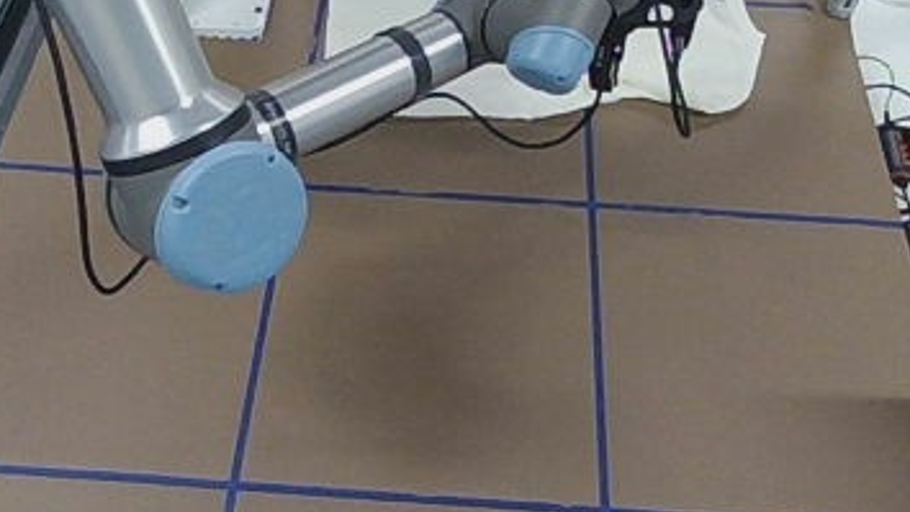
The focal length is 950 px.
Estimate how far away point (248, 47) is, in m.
1.400
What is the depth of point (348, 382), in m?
1.093
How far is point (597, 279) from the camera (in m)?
1.178
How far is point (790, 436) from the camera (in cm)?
106.0
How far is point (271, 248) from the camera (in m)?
0.716
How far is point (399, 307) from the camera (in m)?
1.153
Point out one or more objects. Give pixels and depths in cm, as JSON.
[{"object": "small black relay board", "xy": [906, 147], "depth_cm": 138.1}]
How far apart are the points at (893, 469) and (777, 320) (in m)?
0.205
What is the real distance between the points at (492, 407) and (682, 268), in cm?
31.0
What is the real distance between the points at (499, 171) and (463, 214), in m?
0.089
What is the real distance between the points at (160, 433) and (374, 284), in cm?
30.3
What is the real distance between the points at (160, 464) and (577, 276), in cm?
53.8
